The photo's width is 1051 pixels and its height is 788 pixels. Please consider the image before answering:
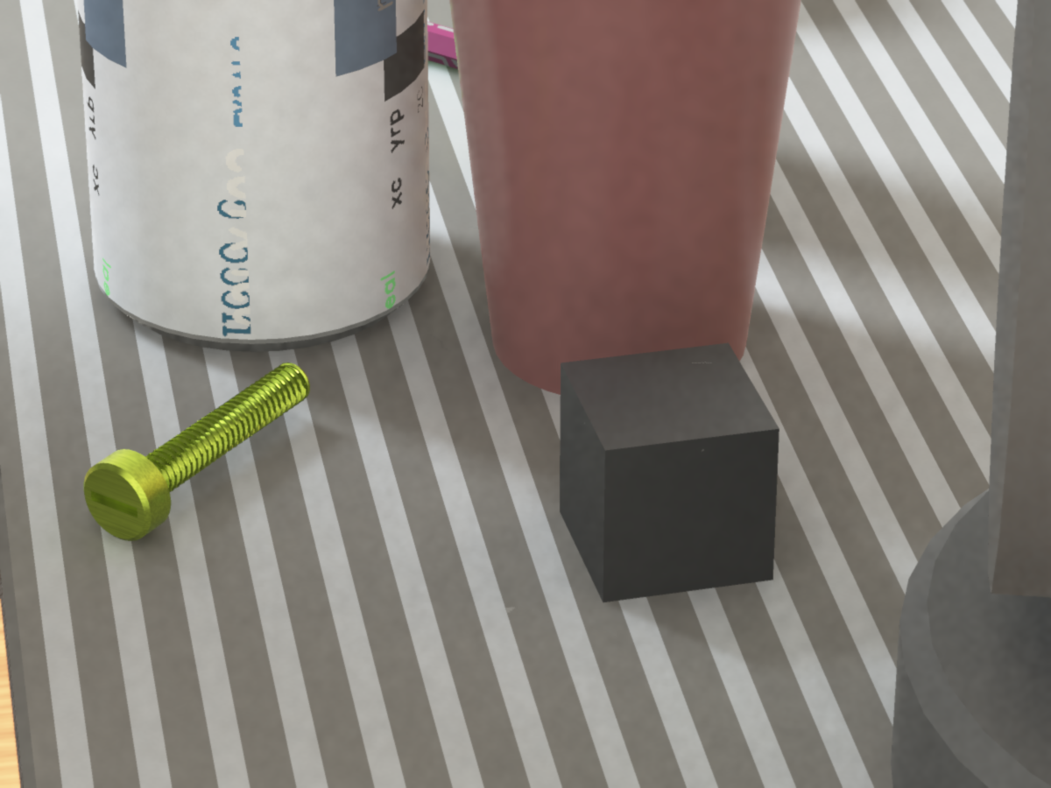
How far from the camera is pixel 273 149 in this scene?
0.694 meters

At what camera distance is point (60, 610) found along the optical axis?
2.108 ft

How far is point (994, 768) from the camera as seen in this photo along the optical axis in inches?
21.55

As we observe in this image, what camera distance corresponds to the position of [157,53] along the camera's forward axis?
689 mm

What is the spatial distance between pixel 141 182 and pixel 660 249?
10.0 cm

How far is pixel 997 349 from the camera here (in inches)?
23.01

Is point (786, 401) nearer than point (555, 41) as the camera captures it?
No

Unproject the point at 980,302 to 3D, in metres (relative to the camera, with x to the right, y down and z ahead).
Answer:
(0.089, -0.018, 0.738)

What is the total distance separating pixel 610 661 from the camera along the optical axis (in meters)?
0.629

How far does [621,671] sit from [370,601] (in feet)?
0.156

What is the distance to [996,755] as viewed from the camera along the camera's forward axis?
548mm

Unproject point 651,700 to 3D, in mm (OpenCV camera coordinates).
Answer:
(21, 51, 620)

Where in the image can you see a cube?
[667,472]

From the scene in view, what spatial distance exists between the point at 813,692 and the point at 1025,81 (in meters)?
0.139

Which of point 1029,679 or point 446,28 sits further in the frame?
point 446,28

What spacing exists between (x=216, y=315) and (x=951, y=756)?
210mm

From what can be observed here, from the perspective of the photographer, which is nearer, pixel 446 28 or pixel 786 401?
pixel 786 401

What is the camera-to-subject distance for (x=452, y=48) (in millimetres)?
825
